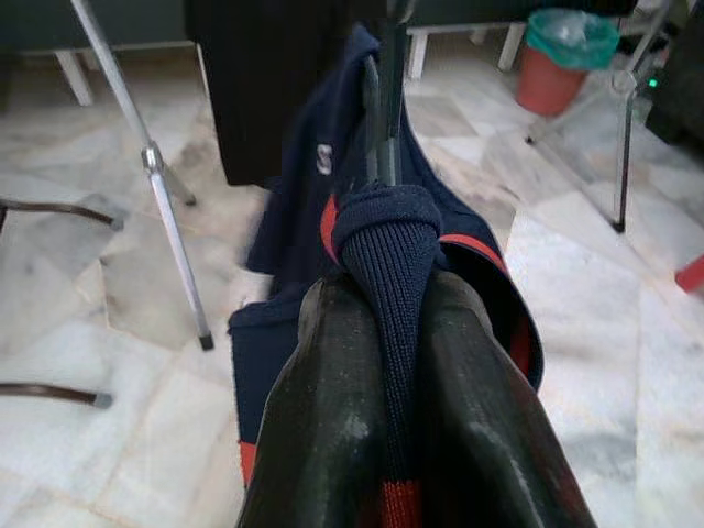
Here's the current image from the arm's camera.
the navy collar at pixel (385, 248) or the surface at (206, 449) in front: the navy collar at pixel (385, 248)
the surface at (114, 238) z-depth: 1.095m
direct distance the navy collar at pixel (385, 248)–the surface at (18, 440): 0.989m
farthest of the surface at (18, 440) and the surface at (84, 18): the surface at (18, 440)
